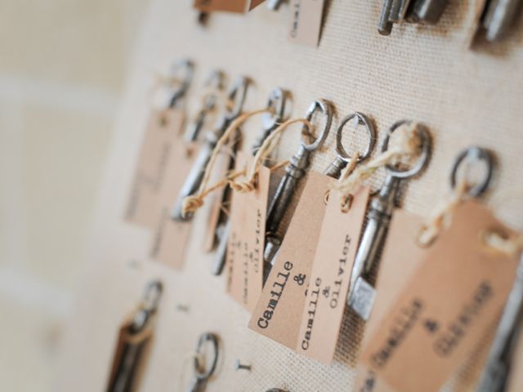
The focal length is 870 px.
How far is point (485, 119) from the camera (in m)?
0.334
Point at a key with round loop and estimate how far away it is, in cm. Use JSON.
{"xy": [380, 224], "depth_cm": 35.4}
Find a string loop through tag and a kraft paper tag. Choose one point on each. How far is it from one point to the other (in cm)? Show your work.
String loop through tag: at (221, 141), depth ≈ 40.9 cm
Kraft paper tag: at (292, 268), depth ≈ 37.5 cm
Difference across the image ≈ 6.5 cm
Depth difference = 40.9 - 37.5 = 3.4 cm
Total distance = sqrt(difference across the image^2 + depth difference^2) = sqrt(6.5^2 + 3.4^2) = 7.3 cm
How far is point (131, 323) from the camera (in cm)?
49.6
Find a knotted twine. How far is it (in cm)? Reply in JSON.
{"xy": [388, 157], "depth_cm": 34.4}
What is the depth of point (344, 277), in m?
0.356
